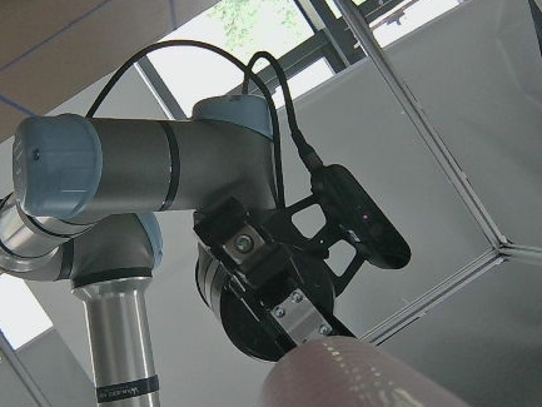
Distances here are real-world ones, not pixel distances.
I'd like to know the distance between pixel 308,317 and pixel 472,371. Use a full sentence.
As the crow flies, pixel 308,317 to pixel 472,371 is 279.3 centimetres.
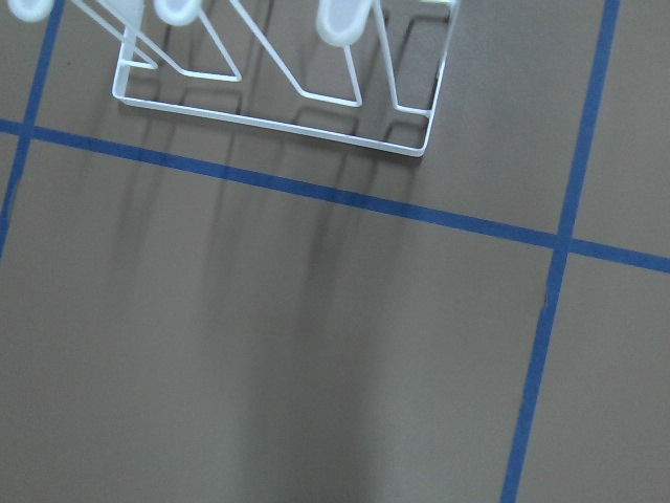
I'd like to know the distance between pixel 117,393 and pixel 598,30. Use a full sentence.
As the crow flies, pixel 117,393 to pixel 598,30 is 42.3 centimetres.
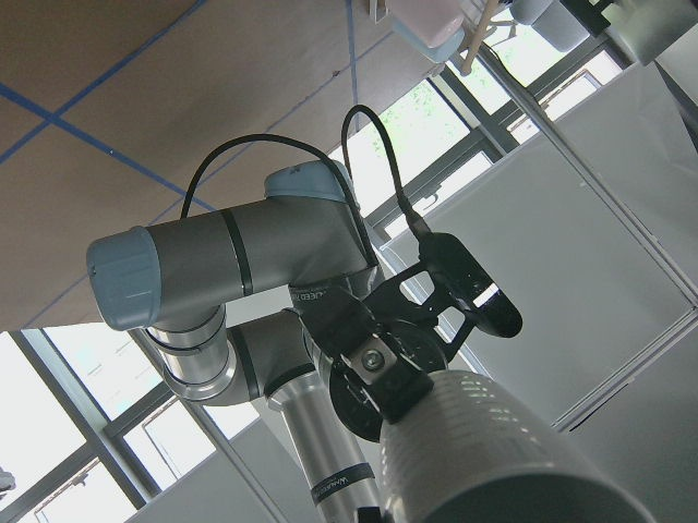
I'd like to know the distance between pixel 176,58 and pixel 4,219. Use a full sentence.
As the crow flies, pixel 176,58 to pixel 4,219 is 29.5 centimetres.
